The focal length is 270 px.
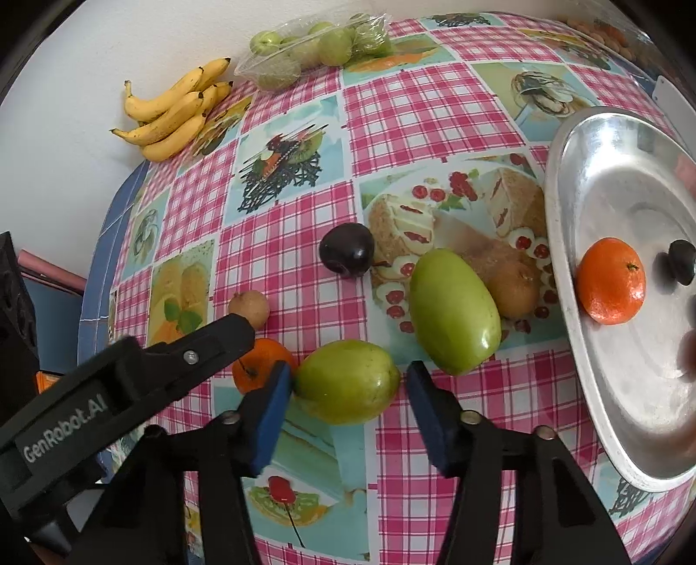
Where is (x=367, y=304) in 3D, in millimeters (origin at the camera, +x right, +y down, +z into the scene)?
(11, 3, 144)

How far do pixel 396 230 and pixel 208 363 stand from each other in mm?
118

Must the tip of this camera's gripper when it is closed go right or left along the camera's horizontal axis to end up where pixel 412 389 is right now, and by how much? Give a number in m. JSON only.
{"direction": "right", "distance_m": 0.027}

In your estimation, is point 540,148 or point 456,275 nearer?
point 456,275

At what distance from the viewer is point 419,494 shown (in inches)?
4.18

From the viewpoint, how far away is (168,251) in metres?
0.242

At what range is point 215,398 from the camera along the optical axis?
0.169 m

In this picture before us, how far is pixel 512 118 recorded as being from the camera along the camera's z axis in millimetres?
133

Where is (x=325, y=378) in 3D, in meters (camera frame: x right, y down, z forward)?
(-0.009, 0.033, 0.107)

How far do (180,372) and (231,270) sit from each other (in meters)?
0.134

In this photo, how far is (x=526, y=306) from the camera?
3.74 inches

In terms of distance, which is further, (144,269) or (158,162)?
(158,162)

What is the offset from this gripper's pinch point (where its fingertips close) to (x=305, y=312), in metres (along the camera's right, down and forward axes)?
(-0.026, -0.029, 0.029)

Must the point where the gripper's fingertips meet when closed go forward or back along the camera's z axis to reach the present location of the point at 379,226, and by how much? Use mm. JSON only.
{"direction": "forward", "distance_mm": 23}

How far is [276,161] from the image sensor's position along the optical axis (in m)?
0.205

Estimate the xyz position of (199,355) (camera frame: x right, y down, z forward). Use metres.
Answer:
(-0.052, 0.020, 0.083)

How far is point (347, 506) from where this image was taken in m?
0.117

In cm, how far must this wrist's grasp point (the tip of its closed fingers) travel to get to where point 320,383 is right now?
2.4

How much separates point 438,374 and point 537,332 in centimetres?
5.5

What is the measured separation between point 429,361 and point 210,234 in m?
0.208

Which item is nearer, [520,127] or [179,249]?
[520,127]

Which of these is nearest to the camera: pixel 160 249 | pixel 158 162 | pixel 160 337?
pixel 160 337

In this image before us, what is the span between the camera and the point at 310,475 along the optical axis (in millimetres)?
130

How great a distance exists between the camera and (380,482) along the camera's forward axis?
0.379 feet

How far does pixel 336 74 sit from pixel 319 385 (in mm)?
297

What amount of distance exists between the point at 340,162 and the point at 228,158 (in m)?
0.148

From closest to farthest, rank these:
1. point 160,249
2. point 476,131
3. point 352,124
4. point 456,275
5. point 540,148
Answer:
point 456,275 → point 540,148 → point 476,131 → point 352,124 → point 160,249
